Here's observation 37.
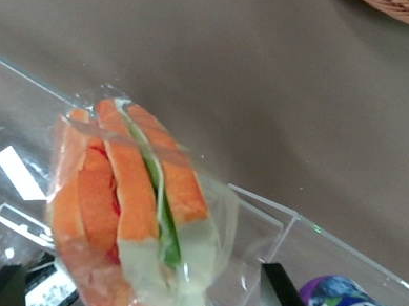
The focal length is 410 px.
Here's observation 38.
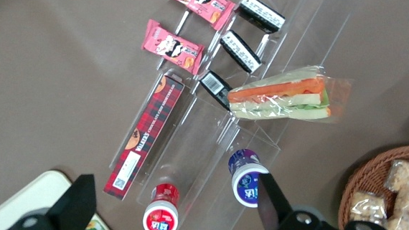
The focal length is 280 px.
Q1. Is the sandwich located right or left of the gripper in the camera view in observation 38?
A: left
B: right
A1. B: right

